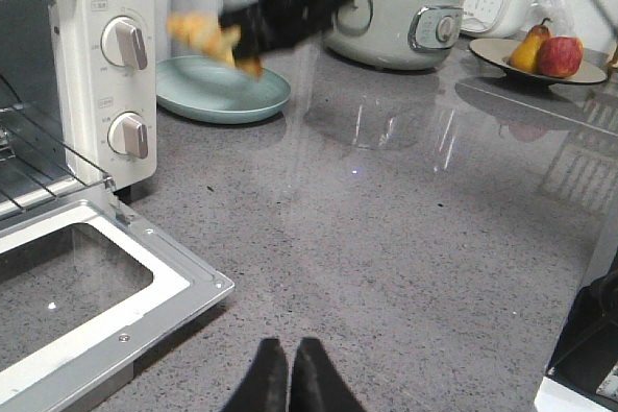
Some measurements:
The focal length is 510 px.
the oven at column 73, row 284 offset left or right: 16 centimetres to the left
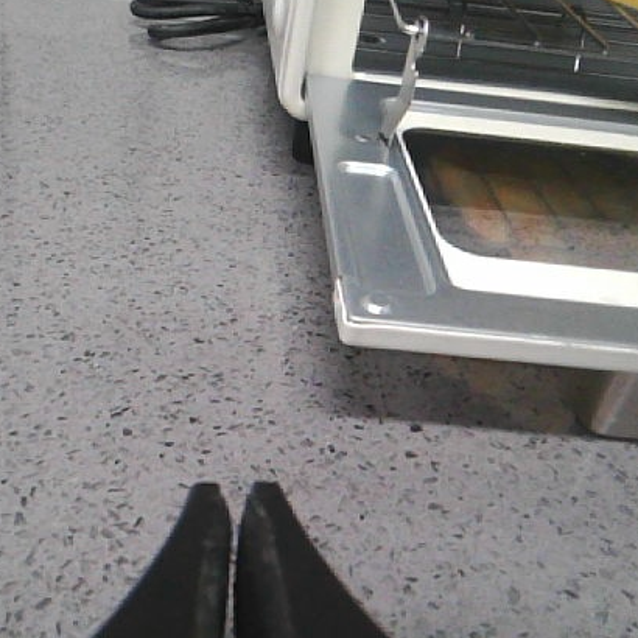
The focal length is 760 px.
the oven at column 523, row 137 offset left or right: 12 centimetres to the right
